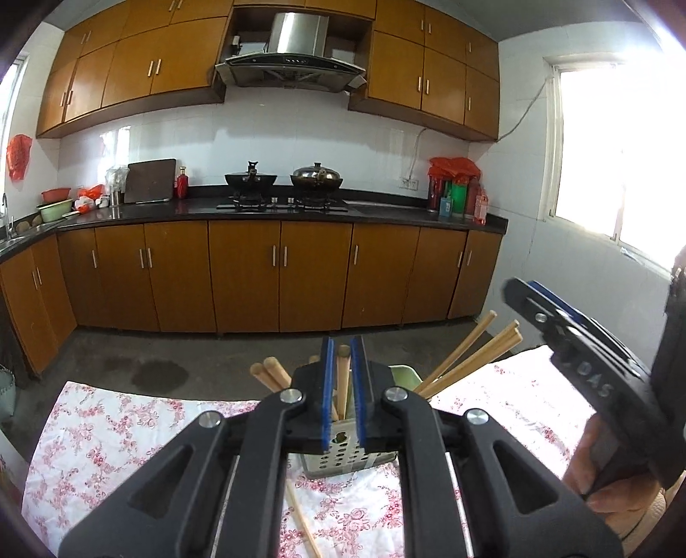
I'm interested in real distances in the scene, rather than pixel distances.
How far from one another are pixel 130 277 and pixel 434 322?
206.1 centimetres

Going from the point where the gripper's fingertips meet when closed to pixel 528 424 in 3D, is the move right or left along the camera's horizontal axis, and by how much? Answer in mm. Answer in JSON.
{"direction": "right", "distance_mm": 346}

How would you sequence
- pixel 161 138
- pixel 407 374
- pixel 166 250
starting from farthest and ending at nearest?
pixel 161 138, pixel 166 250, pixel 407 374

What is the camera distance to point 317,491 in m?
0.25

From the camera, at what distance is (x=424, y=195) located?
200.7 cm

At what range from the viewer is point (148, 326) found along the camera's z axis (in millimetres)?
1264

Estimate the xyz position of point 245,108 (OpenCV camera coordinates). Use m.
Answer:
(-0.650, -1.166, 1.433)

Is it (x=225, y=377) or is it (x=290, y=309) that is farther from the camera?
(x=290, y=309)

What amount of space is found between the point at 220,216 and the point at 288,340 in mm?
814

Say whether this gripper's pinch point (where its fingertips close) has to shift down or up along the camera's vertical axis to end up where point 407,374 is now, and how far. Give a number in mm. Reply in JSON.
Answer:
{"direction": "down", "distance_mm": 74}

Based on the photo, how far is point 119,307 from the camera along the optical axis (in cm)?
116.4

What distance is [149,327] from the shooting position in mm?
1269

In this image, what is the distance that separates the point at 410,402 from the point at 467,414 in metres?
0.02

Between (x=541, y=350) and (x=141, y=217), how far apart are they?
1.75 metres

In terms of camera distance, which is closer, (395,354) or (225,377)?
(225,377)

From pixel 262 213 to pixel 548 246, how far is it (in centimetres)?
171.7

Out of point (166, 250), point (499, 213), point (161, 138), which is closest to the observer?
point (166, 250)

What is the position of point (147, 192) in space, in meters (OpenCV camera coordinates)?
(-1.340, -0.602, 1.382)

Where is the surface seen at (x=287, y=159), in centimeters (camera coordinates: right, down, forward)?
(-36.8, -82.6, 165.5)

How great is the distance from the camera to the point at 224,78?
1.16 meters

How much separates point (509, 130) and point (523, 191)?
0.51 metres

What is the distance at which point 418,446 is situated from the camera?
52mm

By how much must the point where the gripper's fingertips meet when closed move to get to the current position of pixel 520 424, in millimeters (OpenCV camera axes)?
(328, 229, 216)

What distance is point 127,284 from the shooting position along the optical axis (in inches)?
44.68

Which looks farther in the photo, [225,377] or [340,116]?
[340,116]

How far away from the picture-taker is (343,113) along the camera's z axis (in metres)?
1.61

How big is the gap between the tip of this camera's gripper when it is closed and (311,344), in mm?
1456
